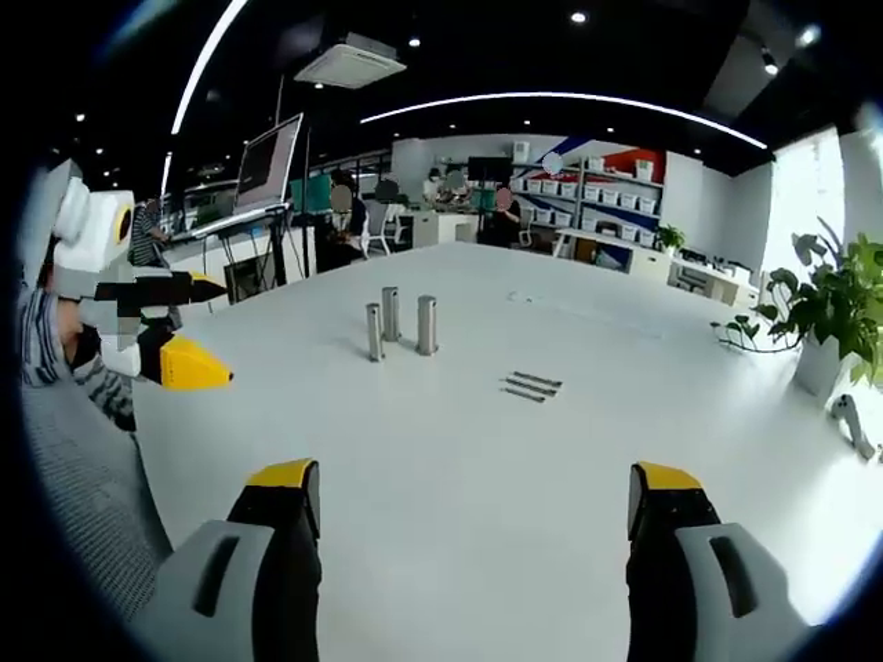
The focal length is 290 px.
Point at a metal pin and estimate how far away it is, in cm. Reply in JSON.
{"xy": [428, 345], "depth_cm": 32.3}
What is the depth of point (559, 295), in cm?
57.9
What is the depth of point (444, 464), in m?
0.190
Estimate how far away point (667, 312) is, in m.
0.556
